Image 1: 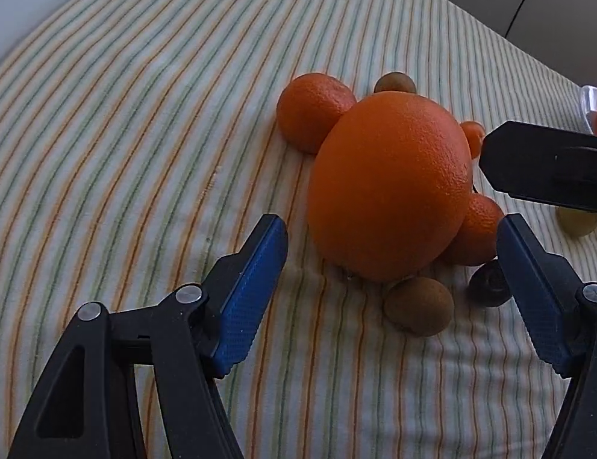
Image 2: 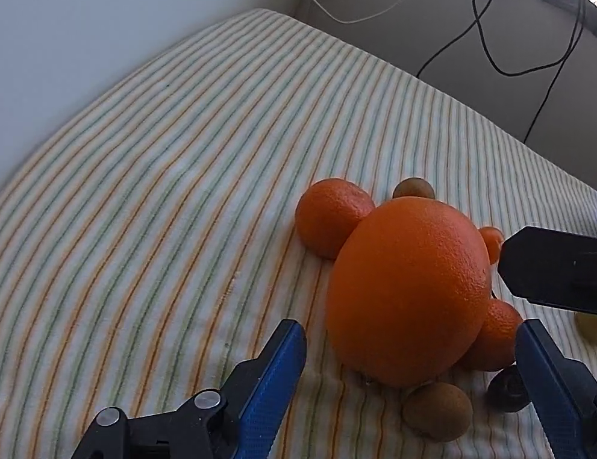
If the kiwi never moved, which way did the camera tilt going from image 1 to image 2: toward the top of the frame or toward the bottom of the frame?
Toward the top of the frame.
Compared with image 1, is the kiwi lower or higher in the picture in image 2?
Lower.
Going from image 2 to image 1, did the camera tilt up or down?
Down.
